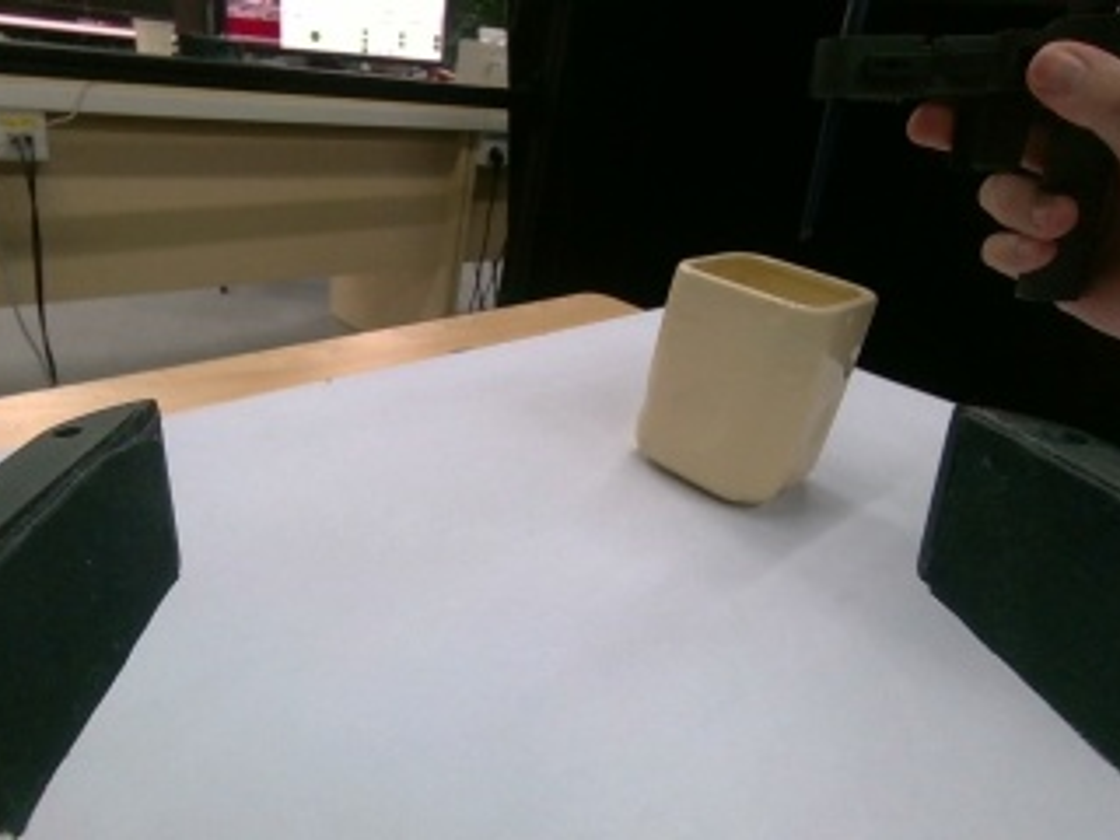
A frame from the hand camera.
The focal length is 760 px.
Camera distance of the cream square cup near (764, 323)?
35.3cm

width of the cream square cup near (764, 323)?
9.7cm

